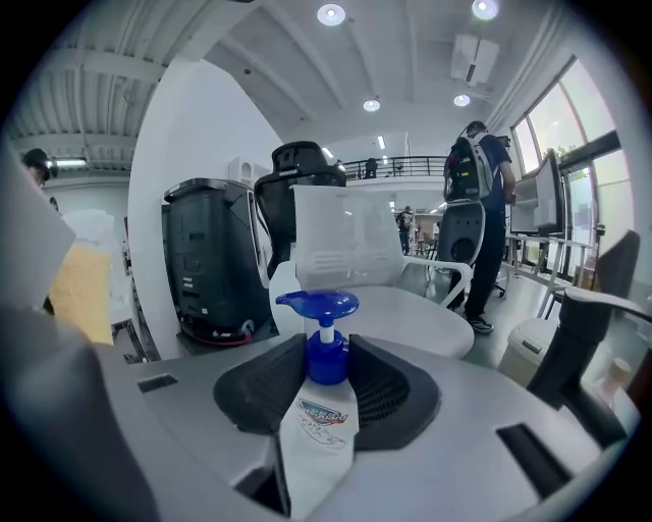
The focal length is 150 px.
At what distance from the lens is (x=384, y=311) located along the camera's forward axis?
0.443 meters

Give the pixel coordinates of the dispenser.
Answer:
(321, 427)

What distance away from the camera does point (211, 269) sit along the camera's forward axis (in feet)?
2.475

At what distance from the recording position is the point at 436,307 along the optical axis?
44.8cm

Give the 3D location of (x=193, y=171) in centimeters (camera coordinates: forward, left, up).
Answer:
(141.6, 167.9, 110.6)

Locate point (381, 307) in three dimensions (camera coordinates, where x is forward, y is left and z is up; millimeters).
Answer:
(470, -176, -153)

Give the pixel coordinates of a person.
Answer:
(495, 212)

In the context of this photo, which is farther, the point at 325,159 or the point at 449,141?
the point at 449,141

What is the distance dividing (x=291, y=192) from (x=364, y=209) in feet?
1.159

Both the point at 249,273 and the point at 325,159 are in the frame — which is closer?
the point at 325,159

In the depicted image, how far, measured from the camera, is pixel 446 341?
0.284m

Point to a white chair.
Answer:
(357, 255)

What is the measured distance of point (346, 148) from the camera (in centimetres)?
534.3

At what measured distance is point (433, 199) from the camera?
4691 mm

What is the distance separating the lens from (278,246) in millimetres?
869

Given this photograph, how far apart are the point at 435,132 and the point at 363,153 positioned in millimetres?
2834

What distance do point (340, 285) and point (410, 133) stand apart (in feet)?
21.385

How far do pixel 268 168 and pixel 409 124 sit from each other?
5089 mm

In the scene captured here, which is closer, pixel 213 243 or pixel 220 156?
pixel 213 243

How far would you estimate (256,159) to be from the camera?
2.318 meters
